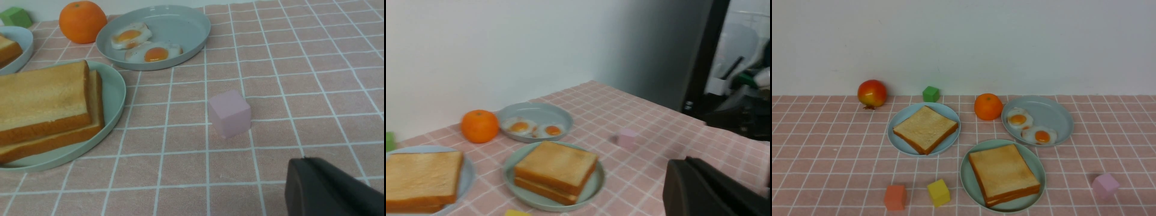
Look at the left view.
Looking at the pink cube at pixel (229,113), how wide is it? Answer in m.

0.048 m.

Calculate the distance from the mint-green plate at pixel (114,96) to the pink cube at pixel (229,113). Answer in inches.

6.6 in.

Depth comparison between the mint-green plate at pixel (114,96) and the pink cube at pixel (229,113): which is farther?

The mint-green plate.

